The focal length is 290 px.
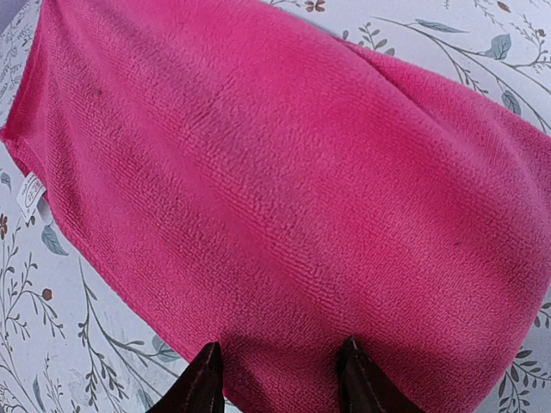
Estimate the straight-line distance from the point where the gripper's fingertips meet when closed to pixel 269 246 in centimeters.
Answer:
3.9

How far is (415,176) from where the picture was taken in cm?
8.8

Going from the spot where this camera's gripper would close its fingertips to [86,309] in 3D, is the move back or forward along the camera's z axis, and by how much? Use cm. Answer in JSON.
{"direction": "forward", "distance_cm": 3.1}

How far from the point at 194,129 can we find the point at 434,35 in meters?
0.12

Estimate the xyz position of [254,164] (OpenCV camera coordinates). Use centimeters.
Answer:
(-0.8, -1.4, 10.0)

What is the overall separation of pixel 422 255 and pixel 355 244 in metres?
0.02

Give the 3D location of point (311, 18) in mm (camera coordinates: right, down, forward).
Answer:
(17, -95, 129)

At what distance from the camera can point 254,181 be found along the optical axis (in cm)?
9.9

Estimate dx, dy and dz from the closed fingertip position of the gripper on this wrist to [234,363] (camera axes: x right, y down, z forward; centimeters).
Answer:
(-1.7, 0.4, 0.0)

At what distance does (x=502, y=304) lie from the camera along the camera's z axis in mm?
73

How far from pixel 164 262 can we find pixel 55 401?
0.467 feet

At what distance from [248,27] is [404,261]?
4.36 inches

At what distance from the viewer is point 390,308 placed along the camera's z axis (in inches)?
3.36

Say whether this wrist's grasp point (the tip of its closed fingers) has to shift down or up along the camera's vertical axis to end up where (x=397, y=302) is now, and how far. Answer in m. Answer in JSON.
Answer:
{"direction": "up", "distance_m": 0.021}

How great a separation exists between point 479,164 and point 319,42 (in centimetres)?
7.6

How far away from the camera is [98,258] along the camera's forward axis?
111 millimetres

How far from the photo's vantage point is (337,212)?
0.09 metres

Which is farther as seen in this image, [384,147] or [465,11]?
[465,11]

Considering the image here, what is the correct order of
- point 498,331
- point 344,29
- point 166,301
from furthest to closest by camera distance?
point 344,29 > point 166,301 > point 498,331

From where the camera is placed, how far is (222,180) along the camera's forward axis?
101 mm

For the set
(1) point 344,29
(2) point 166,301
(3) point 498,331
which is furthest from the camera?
(1) point 344,29

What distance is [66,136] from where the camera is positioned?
12.3cm

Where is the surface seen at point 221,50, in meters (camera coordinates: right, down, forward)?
(-0.023, -0.065, 0.110)

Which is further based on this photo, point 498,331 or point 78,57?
point 78,57

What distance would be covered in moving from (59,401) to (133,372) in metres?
0.08

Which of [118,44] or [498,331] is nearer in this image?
[498,331]

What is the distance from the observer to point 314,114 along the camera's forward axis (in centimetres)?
10.1
